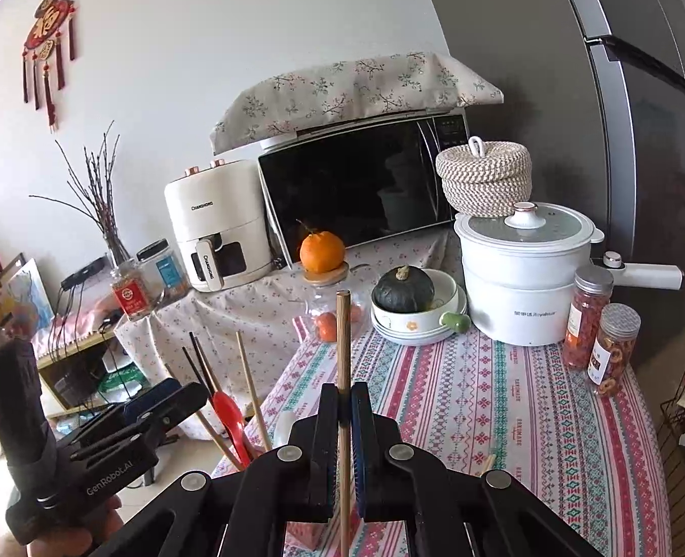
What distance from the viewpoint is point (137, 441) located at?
0.406 feet

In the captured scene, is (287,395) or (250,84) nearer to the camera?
(287,395)

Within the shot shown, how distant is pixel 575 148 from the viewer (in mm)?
470

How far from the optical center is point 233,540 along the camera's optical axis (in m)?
0.043

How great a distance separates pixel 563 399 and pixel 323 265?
17.10 inches

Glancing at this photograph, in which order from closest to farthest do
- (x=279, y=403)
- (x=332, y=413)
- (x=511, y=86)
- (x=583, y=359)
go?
1. (x=332, y=413)
2. (x=583, y=359)
3. (x=279, y=403)
4. (x=511, y=86)

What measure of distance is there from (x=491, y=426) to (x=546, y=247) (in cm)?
23.6

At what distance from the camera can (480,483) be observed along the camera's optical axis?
0.062 metres

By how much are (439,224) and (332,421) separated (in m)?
0.645

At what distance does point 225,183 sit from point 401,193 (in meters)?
0.383

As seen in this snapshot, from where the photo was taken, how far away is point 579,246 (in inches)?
12.56

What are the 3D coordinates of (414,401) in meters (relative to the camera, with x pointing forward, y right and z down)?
(0.401, 0.101, 0.169)

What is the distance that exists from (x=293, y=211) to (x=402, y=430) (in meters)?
0.451

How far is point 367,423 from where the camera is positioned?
0.089 meters

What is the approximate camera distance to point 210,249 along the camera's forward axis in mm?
616

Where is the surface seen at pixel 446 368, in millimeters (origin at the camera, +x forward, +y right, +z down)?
(442, 158, 134)

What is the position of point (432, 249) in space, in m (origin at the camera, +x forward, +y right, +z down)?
(0.718, 0.212, -0.072)

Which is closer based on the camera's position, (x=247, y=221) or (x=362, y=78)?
(x=362, y=78)

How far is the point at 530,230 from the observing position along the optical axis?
39.4 cm

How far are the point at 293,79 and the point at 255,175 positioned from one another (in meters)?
0.266

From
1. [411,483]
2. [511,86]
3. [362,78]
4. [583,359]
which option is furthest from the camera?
[511,86]

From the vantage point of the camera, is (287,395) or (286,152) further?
(286,152)

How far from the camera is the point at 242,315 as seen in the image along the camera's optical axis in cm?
72.7
